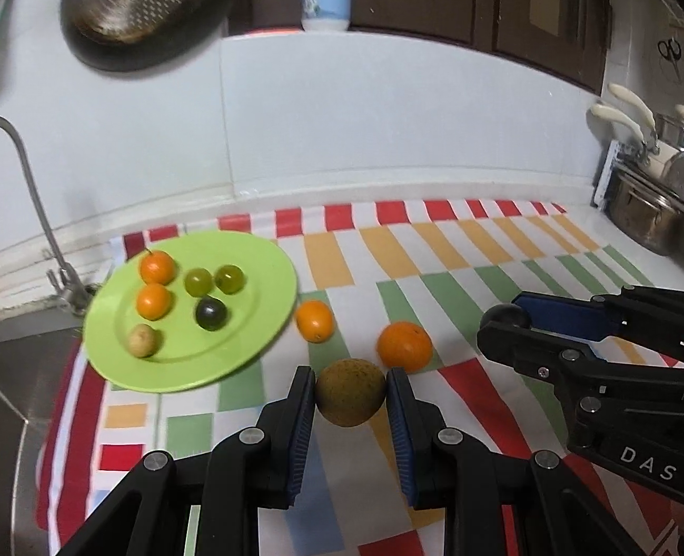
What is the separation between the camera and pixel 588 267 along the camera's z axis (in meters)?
0.358

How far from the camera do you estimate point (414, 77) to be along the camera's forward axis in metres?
0.351

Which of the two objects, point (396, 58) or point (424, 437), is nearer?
point (424, 437)

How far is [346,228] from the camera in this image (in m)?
0.405

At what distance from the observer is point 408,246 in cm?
37.4

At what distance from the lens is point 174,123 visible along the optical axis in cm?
31.2

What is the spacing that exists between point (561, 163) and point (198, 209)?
2.045 feet

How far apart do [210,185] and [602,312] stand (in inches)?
16.03

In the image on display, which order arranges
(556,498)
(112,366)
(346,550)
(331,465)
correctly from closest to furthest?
(556,498) < (346,550) < (331,465) < (112,366)

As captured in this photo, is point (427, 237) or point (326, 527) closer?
point (326, 527)

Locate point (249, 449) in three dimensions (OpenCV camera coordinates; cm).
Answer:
(-2.4, 4.3, 7.1)

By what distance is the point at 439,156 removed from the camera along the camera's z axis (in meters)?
0.432

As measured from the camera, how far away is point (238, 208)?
1.267 feet

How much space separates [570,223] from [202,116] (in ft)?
1.900

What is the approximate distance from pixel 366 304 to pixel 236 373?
0.131 metres

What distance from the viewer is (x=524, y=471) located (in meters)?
0.063

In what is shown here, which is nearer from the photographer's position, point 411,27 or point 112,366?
point 112,366

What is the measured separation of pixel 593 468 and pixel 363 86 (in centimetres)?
45.0

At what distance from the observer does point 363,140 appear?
0.393 metres

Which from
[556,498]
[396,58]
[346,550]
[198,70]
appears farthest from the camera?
[396,58]

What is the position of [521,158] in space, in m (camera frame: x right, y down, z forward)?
(0.304, -0.208, 0.465)

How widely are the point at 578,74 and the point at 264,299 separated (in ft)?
2.417

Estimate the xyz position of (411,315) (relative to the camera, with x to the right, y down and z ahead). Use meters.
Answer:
(0.062, 0.033, 0.285)
